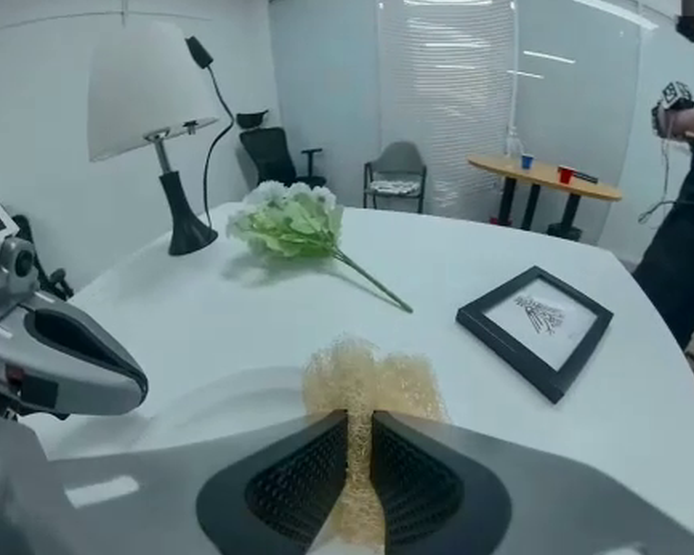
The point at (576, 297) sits 7.9 inches from the camera.
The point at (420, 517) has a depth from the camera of 2.3 inches.
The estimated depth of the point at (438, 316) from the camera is 8.5 inches.
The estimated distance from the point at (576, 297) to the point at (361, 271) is 9.6 inches.
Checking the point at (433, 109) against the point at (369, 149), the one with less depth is the point at (433, 109).
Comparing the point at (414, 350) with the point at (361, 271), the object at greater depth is the point at (361, 271).
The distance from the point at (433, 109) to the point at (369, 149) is 25.7 inches.
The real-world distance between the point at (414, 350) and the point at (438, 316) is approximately 1.9 inches.
